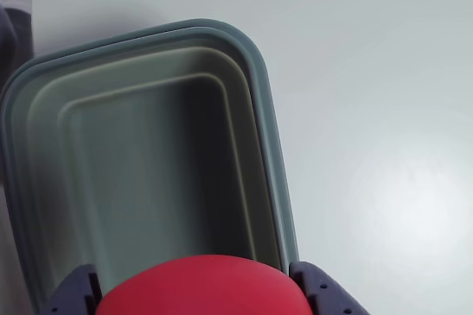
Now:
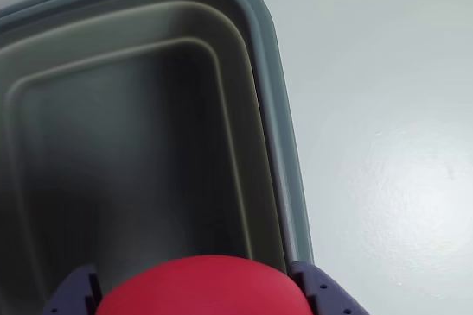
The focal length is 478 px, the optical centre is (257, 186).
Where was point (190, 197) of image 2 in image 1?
[204, 195]
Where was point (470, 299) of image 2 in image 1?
[434, 281]
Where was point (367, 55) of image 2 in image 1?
[344, 83]
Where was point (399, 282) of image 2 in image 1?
[372, 265]
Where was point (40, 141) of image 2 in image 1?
[84, 151]
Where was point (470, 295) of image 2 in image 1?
[434, 278]
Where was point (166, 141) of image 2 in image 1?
[185, 151]
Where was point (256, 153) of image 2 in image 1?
[253, 158]
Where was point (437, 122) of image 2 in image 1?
[402, 136]
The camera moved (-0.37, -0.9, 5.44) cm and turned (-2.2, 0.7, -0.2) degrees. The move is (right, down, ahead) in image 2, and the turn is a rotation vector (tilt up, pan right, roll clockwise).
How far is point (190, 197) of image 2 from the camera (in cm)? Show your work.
Same point in image 1: (204, 195)
Lens distortion: small
Without the rotation = (204, 195) rotated by (2.2, -0.7, 0.2) degrees = (198, 176)
Disparity in y = 176 - 197 = -21 px
Pixels from centre = 176 - 186 = -10 px
Depth = (focal length * move down - pixels from centre * move ahead) / disparity = (478 * (-0.9) - (-10) * 5.44) / (-21) = (-430.2 - (-54.4)) / (-21) = -375.8 / (-21) = 17.9 cm
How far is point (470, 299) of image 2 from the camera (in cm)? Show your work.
Same point in image 1: (434, 281)
Lens distortion: too large to triangulate
Depth ~ 20.1 cm
